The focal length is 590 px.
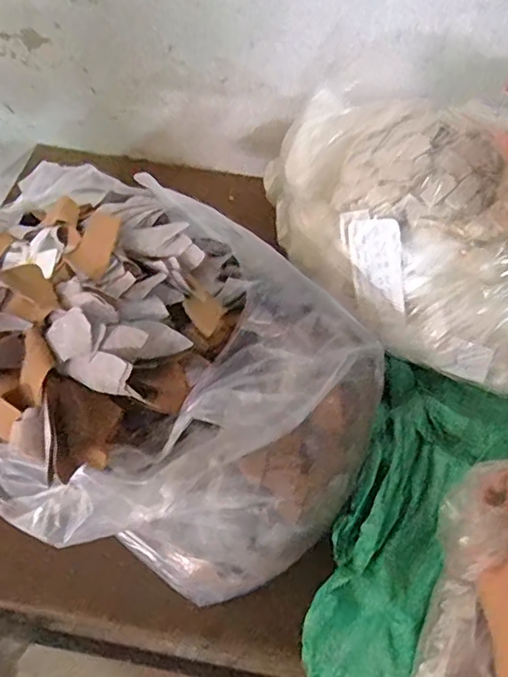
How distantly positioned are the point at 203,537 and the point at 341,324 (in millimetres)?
225

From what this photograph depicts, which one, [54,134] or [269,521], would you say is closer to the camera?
[269,521]

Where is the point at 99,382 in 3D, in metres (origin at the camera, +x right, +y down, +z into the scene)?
(-0.122, 0.035, 0.474)

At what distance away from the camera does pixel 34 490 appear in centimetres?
51.9

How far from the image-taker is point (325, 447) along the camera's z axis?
499mm

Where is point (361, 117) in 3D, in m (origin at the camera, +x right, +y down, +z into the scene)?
(0.106, -0.217, 0.571)

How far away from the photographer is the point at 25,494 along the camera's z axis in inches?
20.50

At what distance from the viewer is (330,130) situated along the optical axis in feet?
1.982

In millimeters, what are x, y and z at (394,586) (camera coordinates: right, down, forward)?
(120, 210, 490)

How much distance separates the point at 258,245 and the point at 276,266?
0.081 feet

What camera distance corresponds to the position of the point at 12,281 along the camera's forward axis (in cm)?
48.4

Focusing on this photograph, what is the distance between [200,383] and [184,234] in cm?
12.6

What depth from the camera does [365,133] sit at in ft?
1.838

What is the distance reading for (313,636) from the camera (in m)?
0.533

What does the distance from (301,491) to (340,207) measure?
0.260 metres

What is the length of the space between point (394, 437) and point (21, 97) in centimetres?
86.1

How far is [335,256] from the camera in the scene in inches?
22.15

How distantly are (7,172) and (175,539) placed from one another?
896 mm

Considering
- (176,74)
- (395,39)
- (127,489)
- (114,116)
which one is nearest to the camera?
(127,489)

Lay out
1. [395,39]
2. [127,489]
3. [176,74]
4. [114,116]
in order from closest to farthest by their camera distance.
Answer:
1. [127,489]
2. [395,39]
3. [176,74]
4. [114,116]

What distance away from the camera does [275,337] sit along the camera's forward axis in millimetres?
507

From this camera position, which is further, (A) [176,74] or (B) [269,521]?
(A) [176,74]

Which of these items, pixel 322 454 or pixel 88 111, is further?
pixel 88 111
